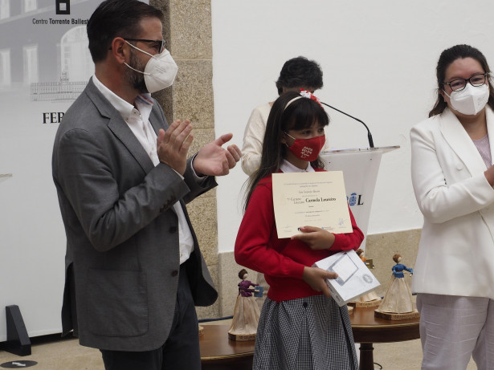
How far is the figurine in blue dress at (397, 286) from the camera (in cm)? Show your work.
Edge pixels: (399, 254), (380, 313)
Real span ≈ 29.3 cm
Span in pixels = √((399 − 380)² + (313 − 254)²) = 62 px
Focal length ≈ 750 px
Depth = focal length × real span / span in pixels = 750 × 29.3 / 62 = 354.4 cm
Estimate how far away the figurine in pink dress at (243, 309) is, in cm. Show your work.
Edge pixels: (246, 270), (233, 341)
Real span ≈ 32.1 cm
Span in pixels = √((246 − 233)² + (341 − 270)²) = 72 px
Depth = focal length × real span / span in pixels = 750 × 32.1 / 72 = 334.4 cm
